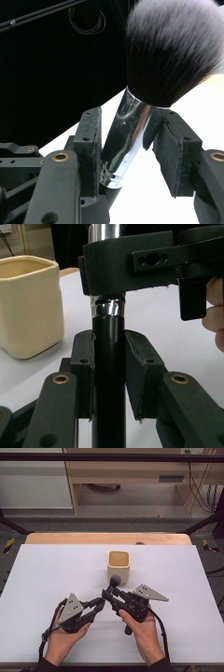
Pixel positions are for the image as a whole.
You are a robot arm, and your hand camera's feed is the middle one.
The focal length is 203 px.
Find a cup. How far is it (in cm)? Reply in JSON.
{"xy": [18, 303], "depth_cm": 21.3}
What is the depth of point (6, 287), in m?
0.20
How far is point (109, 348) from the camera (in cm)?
9.0
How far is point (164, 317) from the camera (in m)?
0.35
